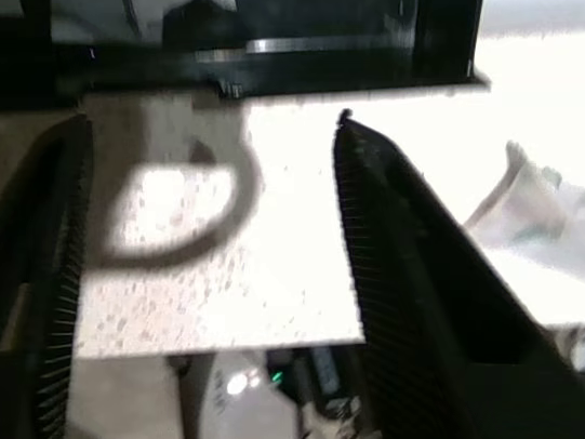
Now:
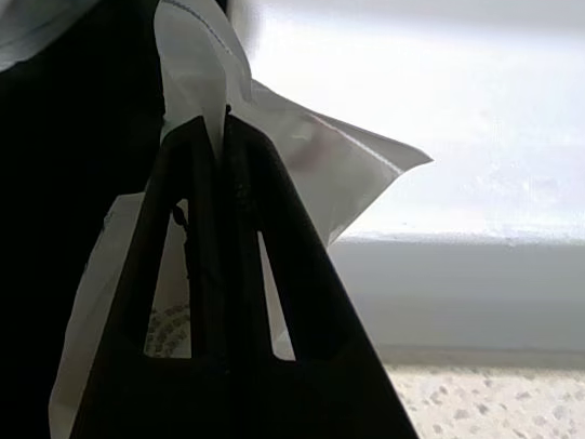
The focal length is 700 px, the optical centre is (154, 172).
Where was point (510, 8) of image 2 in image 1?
out of view
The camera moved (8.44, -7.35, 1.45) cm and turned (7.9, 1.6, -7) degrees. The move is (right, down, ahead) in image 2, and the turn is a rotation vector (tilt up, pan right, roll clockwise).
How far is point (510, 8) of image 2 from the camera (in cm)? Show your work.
Match in image 1: out of view, so can't triangulate
Depth by eye: about 37.1 cm
